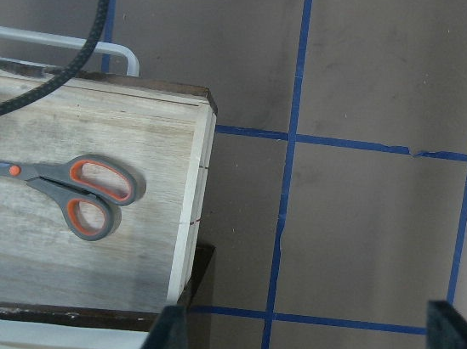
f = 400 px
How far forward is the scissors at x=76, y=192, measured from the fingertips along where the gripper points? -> 22 cm
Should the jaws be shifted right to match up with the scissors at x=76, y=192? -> no
